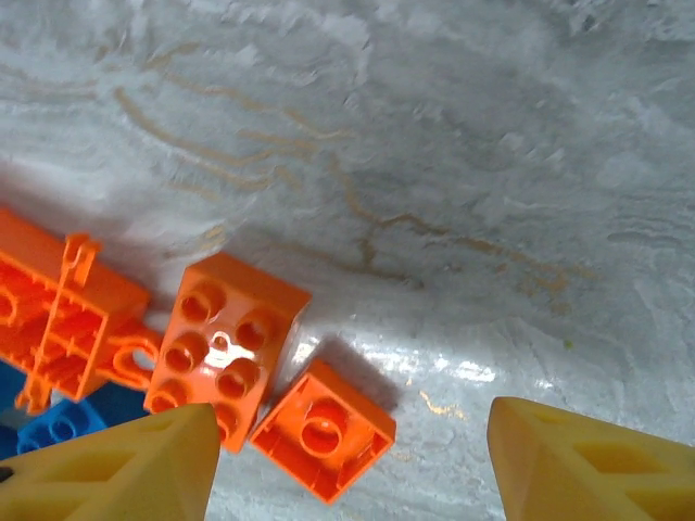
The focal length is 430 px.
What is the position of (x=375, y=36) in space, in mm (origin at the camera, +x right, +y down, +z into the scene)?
(7, -57, 108)

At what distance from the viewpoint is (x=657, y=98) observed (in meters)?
0.100

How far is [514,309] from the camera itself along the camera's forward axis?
11.7cm

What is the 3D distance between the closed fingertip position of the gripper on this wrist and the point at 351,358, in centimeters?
3.6

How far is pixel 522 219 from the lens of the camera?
11.1 centimetres

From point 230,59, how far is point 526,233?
0.093 metres

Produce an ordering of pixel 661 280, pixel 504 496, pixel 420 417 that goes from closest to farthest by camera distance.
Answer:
pixel 504 496 → pixel 661 280 → pixel 420 417

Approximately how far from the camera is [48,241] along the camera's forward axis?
129 mm

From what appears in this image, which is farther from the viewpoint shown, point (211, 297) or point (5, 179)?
point (5, 179)

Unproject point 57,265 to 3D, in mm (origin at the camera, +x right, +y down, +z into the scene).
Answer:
(-84, 1, 120)

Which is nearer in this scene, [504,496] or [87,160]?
[504,496]

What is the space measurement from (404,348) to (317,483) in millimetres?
49

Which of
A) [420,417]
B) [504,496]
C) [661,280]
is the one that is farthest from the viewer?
[420,417]

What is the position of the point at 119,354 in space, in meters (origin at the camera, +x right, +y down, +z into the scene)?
(-0.067, 0.027, 0.123)

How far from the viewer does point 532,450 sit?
0.238 feet

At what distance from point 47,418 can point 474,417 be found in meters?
0.131

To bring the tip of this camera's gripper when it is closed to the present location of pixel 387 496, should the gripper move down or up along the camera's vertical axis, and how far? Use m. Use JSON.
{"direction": "down", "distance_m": 0.042}

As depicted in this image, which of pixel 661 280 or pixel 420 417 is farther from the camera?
pixel 420 417

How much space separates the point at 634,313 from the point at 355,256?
76mm

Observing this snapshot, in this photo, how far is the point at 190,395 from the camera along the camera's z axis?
0.119 metres

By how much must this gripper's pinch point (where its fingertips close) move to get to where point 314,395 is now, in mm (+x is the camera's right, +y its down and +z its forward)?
(-11, 5, 34)

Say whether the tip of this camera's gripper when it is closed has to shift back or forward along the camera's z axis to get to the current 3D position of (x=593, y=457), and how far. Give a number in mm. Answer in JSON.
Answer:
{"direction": "back", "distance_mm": 22}

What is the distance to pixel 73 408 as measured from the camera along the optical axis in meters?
0.128

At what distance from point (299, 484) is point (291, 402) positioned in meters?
0.035

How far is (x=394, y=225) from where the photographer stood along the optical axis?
118mm

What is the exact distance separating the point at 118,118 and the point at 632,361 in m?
0.162

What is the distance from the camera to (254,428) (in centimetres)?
13.1
